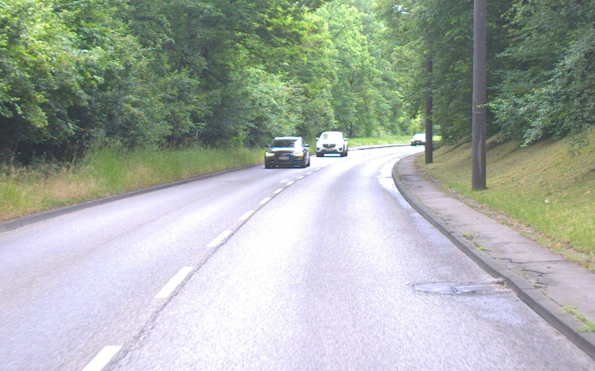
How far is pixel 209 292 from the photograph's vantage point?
556 inches

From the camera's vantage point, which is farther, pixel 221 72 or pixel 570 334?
pixel 221 72

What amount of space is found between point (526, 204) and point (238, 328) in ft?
50.1

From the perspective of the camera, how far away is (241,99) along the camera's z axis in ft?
221

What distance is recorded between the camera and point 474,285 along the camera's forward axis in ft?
49.0

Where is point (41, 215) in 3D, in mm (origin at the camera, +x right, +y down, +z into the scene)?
(-4274, 488, 24366)

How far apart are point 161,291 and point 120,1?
2727cm

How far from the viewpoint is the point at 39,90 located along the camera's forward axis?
27.6 meters

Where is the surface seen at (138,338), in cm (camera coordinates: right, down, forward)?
(-118, 113, 1085)

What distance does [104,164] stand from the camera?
3446cm

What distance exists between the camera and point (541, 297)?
13156 millimetres

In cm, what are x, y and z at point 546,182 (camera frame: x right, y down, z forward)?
(532, -6, 3104)

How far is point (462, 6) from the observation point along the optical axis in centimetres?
4724

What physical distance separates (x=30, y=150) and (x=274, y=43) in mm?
37764

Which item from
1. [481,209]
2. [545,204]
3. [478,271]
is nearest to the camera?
[478,271]

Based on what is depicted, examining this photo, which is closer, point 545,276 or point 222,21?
point 545,276

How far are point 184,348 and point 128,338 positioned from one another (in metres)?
0.57

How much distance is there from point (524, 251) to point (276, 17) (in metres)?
44.9

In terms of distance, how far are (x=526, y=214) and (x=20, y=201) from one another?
27.1 ft

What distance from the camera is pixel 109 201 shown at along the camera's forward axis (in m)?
30.1

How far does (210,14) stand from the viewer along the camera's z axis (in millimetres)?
65061

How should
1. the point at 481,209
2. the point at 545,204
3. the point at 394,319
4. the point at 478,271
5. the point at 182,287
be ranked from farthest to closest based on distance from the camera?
the point at 481,209, the point at 545,204, the point at 478,271, the point at 182,287, the point at 394,319
